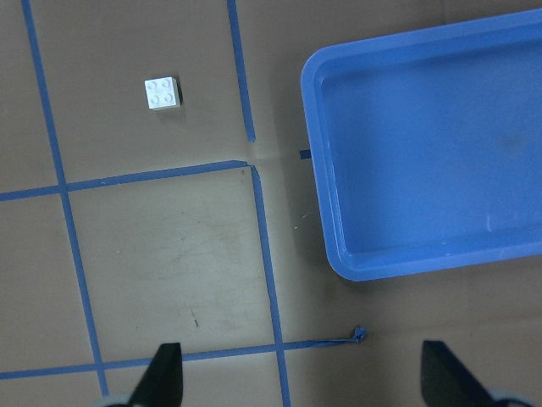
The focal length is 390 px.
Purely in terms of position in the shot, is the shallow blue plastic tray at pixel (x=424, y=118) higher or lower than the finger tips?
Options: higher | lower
higher
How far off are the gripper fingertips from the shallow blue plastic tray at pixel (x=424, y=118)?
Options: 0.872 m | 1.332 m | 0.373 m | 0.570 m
0.373 m
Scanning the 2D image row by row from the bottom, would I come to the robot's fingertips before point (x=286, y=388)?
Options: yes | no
no
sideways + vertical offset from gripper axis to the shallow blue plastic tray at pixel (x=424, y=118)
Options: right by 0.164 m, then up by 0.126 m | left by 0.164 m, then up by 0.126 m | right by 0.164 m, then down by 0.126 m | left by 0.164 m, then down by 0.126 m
right by 0.164 m, then up by 0.126 m
